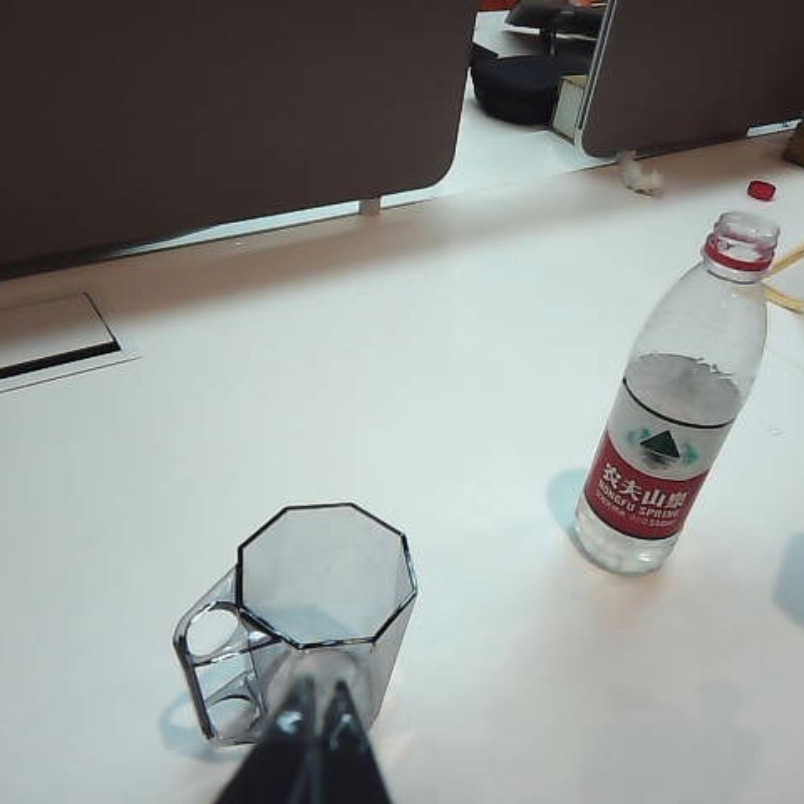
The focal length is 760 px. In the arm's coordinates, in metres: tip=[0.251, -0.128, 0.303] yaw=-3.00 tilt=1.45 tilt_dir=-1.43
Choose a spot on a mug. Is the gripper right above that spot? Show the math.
Mug: at (319, 593)
Where the gripper would land: below the picture
Error right in the picture ≈ -0.022 m
Error up in the picture ≈ 0.207 m
Picture right, in the arm's axes = (cos(yaw), sin(yaw)) = (cos(-3.00), sin(-3.00)) = (-0.990, -0.141)
Picture up, in the arm's axes = (-sin(yaw), cos(yaw)) = (0.141, -0.990)
Move = error right × picture right + error up × picture up = -0.022 × (-0.990, -0.141) + 0.207 × (0.141, -0.990) = (0.051, -0.202) m
Goal = tip + move = (0.251, -0.128) + (0.051, -0.202) = (0.302, -0.330) m
Distance to move = √(0.051² + (-0.202)²) = 0.208 m
Lined up (within 0.02 m)? 0.208 ≥ 0.02, so no
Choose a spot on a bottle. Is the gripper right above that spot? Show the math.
Bottle: at (697, 350)
Where the gripper would land: below the picture
Error right in the picture ≈ 0.155 m
Error up in the picture ≈ 0.259 m
Picture right, in the arm's axes = (cos(yaw), sin(yaw)) = (cos(-3.00), sin(-3.00)) = (-0.990, -0.141)
Picture up, in the arm's axes = (-sin(yaw), cos(yaw)) = (0.141, -0.990)
Move = error right × picture right + error up × picture up = 0.155 × (-0.990, -0.141) + 0.259 × (0.141, -0.990) = (-0.117, -0.278) m
Goal = tip + move = (0.251, -0.128) + (-0.117, -0.278) = (0.134, -0.406) m
Distance to move = √((-0.117)² + (-0.278)²) = 0.302 m
Lined up (within 0.02 m)? 0.302 ≥ 0.02, so no
